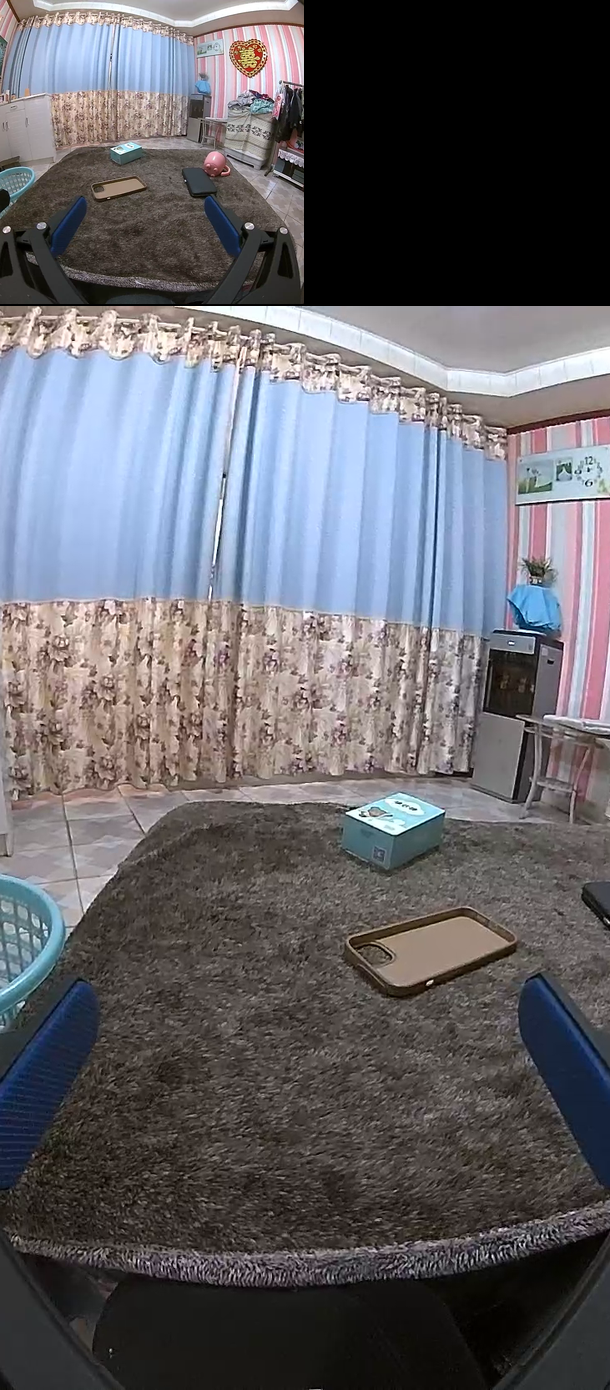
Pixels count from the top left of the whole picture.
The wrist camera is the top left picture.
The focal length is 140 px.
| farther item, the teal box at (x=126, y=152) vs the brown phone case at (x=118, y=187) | the teal box |
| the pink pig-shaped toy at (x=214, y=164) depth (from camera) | 46.0 cm |
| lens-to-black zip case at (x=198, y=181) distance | 41.1 cm |
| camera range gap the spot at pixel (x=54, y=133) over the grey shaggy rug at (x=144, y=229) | 174.7 cm |
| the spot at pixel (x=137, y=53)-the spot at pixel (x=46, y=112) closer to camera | the spot at pixel (x=46, y=112) |
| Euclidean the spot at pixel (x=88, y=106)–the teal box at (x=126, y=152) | 205.9 cm |
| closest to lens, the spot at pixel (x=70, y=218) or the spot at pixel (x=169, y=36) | the spot at pixel (x=70, y=218) |
